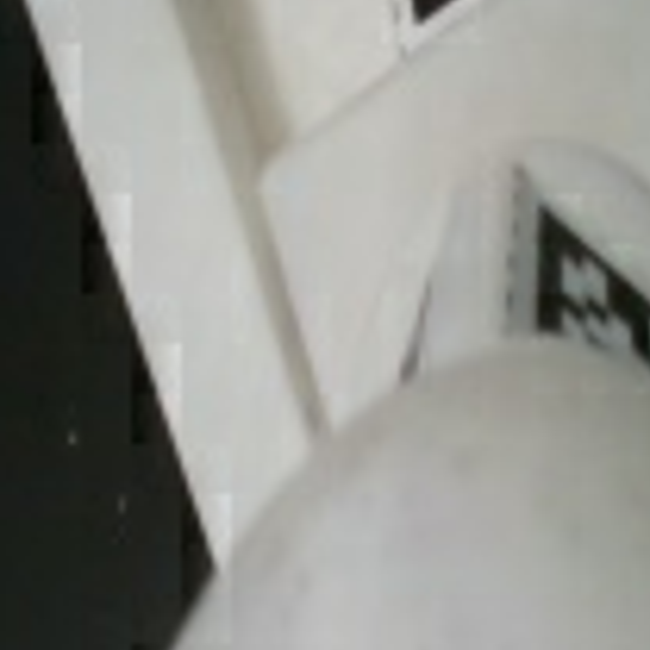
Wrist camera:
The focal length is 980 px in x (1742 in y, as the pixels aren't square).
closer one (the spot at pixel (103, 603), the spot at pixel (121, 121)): the spot at pixel (121, 121)
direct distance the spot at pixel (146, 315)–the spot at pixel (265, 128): 2.7cm
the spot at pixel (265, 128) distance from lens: 17.1cm
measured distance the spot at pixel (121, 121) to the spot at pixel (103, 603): 7.7cm
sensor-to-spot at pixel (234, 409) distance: 16.4cm
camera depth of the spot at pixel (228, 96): 16.5cm
